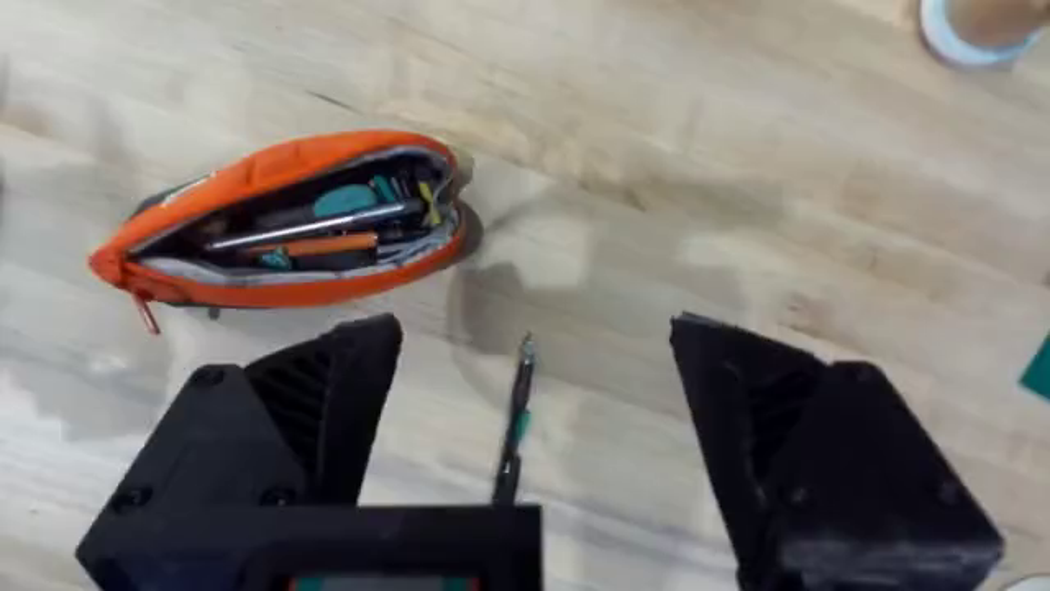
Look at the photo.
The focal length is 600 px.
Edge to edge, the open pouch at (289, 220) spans 9.3 centimetres.
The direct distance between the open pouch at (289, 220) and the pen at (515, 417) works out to 20.7 centimetres.
